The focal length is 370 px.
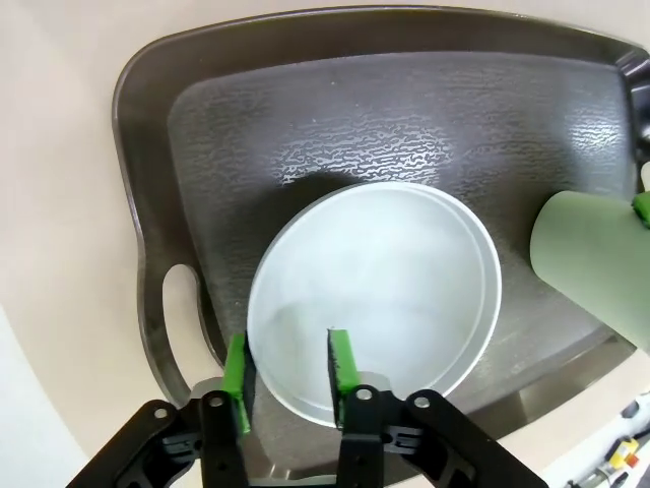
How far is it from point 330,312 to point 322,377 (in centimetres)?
3.3

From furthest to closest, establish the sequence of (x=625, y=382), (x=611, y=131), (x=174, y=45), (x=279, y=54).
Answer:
(x=625, y=382) > (x=611, y=131) > (x=279, y=54) > (x=174, y=45)

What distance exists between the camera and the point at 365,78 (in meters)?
0.172

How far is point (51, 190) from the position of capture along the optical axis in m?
0.158

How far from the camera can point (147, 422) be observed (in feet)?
0.297

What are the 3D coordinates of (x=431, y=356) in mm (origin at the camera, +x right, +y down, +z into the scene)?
(60, 55, 183)

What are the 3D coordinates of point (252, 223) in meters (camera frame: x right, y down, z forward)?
(-0.032, -0.014, 0.180)

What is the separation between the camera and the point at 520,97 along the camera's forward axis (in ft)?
0.623

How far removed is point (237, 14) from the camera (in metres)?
0.154

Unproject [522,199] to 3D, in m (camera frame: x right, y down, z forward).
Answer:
(0.131, -0.033, 0.209)

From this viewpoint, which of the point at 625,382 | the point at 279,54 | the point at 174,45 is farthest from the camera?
the point at 625,382

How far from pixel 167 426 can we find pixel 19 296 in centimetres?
15.7

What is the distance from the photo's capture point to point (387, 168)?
18.6 cm

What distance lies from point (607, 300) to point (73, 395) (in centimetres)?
32.4

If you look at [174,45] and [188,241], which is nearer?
[174,45]

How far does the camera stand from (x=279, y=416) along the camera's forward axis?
215mm

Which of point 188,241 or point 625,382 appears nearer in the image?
point 188,241

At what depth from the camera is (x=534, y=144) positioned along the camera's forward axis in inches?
7.89

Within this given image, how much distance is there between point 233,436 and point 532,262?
21.8cm

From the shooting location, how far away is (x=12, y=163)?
0.149 metres

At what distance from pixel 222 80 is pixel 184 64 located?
0.071 ft

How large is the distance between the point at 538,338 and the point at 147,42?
0.322 meters

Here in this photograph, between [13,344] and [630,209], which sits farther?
[13,344]
